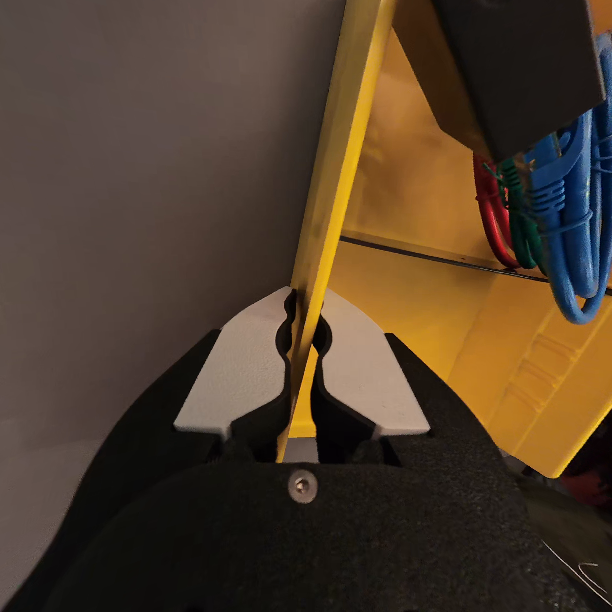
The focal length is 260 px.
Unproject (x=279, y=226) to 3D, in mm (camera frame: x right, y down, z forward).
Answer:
(-19, -56, 180)

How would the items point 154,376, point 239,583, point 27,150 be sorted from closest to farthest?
point 239,583, point 27,150, point 154,376

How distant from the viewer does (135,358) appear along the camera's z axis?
0.192 meters

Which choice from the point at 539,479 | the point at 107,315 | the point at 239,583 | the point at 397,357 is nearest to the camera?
the point at 239,583

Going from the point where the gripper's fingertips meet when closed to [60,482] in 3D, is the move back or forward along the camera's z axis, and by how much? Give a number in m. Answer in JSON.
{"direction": "forward", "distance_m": 0.076}

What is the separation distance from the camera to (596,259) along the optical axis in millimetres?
107

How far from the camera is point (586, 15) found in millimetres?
61

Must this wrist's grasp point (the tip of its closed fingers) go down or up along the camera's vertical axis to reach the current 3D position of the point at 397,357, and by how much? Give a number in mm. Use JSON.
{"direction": "down", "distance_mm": 26}

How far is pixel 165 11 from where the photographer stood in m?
0.129

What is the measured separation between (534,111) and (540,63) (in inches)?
0.40

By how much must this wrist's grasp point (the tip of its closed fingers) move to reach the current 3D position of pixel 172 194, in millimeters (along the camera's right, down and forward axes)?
(-82, -60, 15)

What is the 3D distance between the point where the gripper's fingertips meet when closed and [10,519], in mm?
330

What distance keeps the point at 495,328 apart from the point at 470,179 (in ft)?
0.411

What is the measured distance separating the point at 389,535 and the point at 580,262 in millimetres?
127

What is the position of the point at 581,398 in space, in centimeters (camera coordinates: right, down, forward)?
(18.8, 6.3, 17.5)

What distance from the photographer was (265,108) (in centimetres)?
15.3

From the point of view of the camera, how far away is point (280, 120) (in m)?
0.156

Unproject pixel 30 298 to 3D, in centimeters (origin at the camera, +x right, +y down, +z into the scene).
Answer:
(-17.5, -0.5, 16.3)

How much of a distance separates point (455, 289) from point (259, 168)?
181mm

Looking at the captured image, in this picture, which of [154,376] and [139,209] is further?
[154,376]

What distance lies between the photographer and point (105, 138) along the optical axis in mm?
142

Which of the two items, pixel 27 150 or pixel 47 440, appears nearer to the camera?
pixel 27 150

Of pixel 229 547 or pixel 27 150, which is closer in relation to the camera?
pixel 229 547

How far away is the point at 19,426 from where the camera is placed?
19.3cm

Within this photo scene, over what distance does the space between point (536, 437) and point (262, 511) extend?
24.7 centimetres

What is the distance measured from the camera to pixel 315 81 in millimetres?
153

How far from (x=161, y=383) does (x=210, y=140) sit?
145 mm
